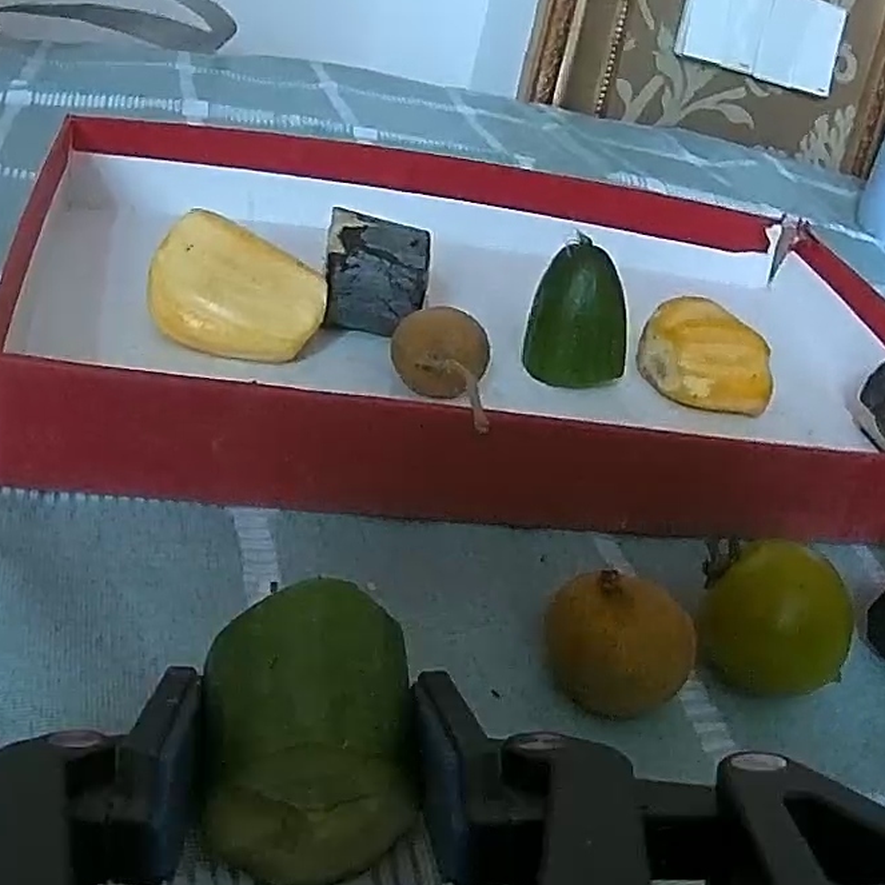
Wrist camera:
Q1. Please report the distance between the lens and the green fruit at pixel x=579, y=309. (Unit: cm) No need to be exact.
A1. 30 cm.

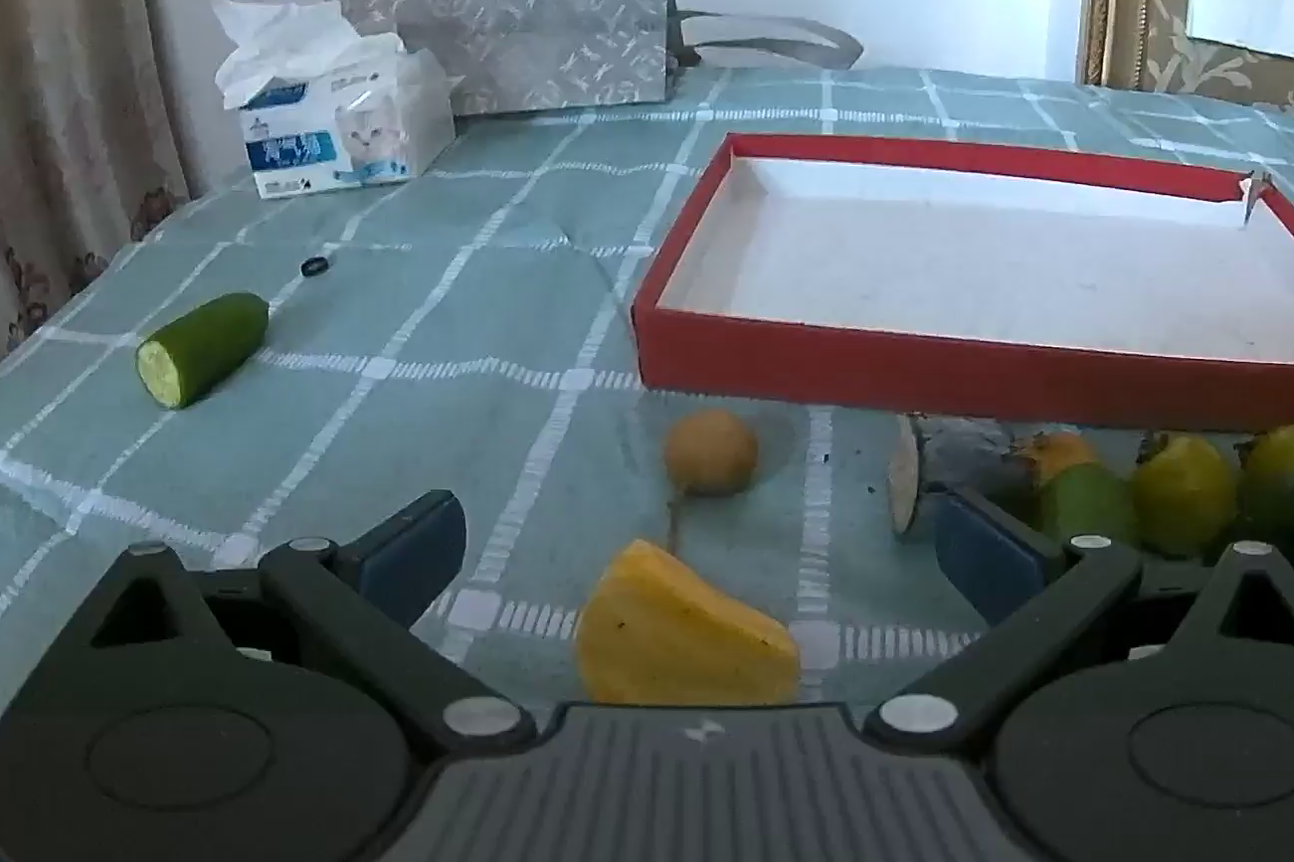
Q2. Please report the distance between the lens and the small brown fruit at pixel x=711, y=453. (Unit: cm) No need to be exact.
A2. 21 cm.

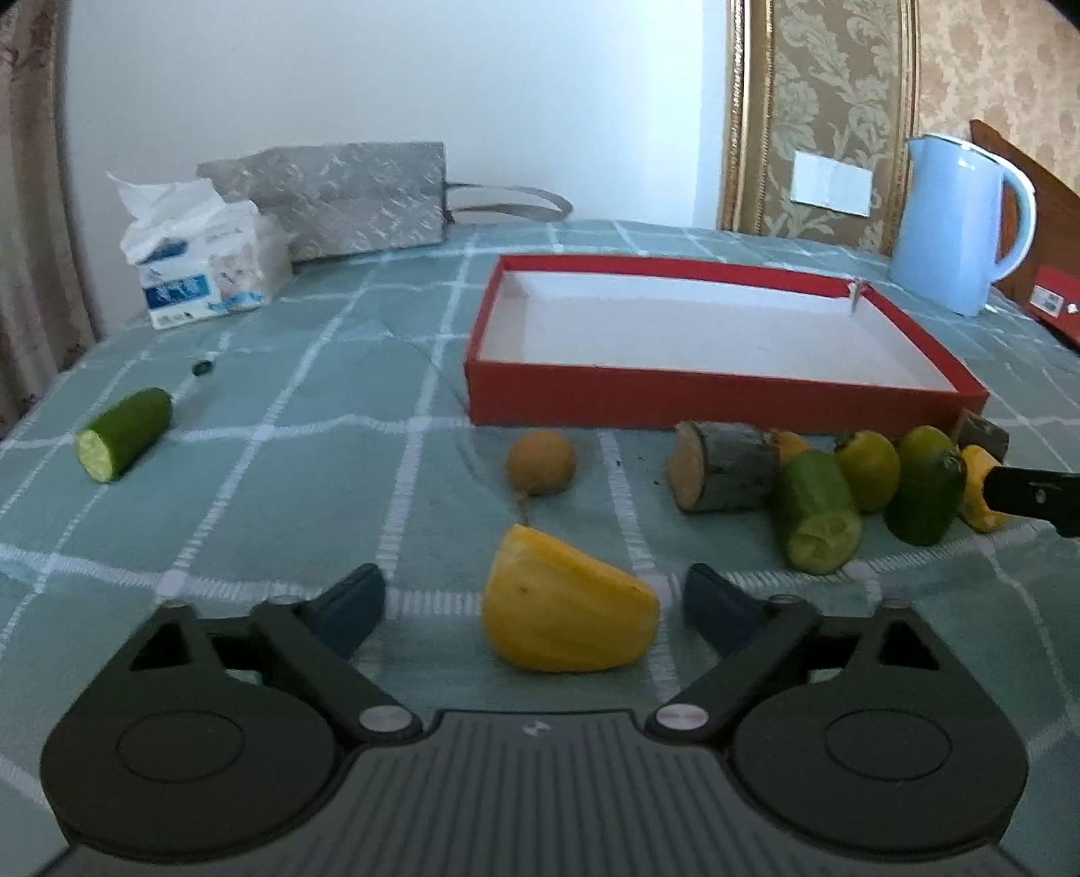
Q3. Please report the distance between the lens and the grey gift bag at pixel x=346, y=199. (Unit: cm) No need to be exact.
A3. 47 cm.

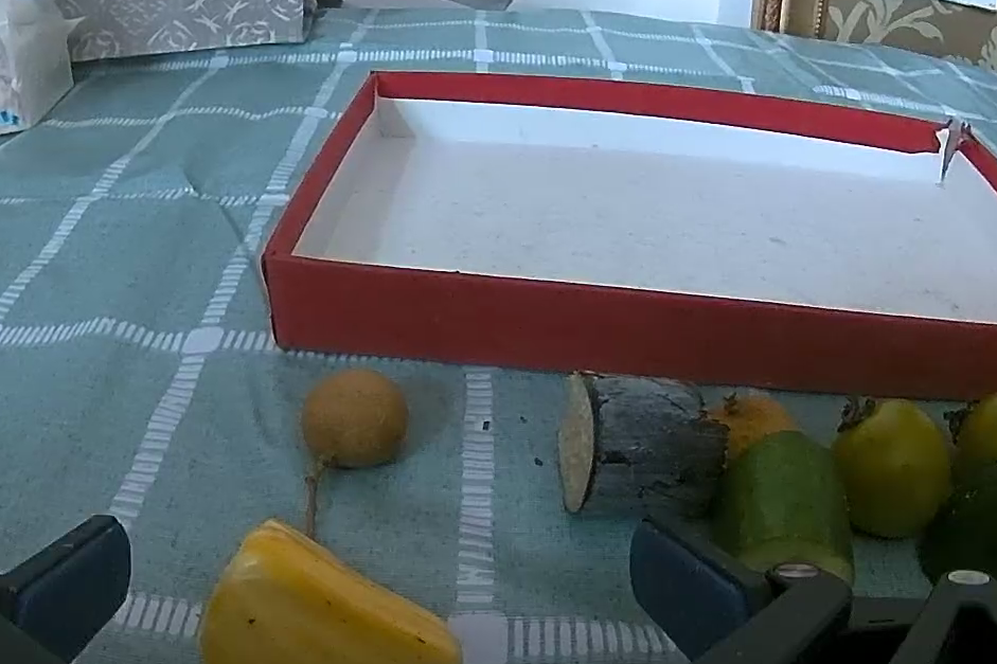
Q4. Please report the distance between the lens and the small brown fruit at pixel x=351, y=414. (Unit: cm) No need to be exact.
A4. 20 cm.

